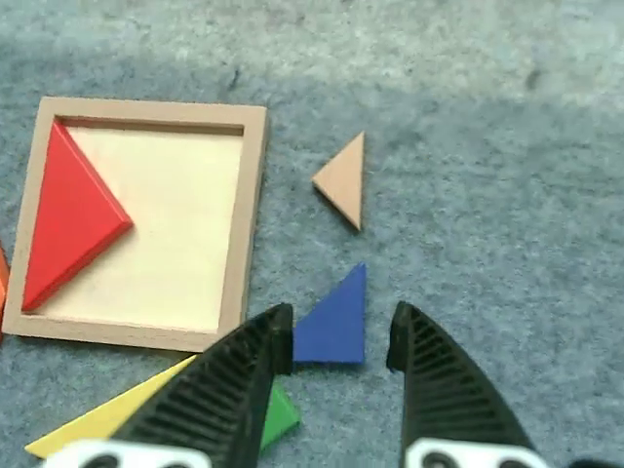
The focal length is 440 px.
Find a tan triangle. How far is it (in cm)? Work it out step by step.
Location: (343, 183)
Opposite edges: (312, 179), (362, 181)
Size in pixels = sqrt((362 - 312)^2 + (181 - 179)^2) = 50 px
Real size ≈ 2.3 cm
Distance = focal length * real size / size in pixels = 440 * 2.3 / 50 = 20.2 cm
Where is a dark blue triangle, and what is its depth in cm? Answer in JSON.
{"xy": [337, 327], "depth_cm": 19.8}
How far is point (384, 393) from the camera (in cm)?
20.2
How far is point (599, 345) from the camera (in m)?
0.195
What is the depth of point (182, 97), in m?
0.228
